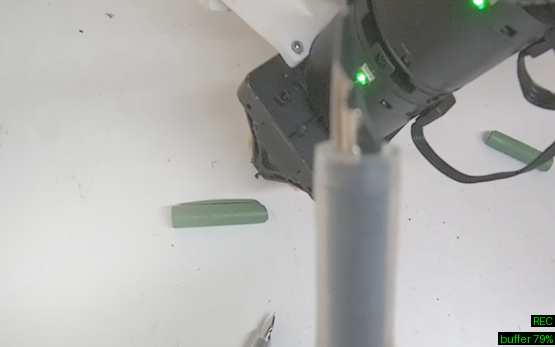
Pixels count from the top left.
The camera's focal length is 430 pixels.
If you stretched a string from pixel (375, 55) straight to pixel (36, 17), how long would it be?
11.3 in
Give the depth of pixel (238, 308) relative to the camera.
10.2 in
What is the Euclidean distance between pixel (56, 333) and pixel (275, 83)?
6.8 in
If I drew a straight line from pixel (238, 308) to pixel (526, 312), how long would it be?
7.8 in
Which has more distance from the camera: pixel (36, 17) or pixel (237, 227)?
pixel (36, 17)
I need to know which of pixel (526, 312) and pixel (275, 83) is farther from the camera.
pixel (526, 312)
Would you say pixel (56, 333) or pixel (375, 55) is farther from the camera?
pixel (56, 333)
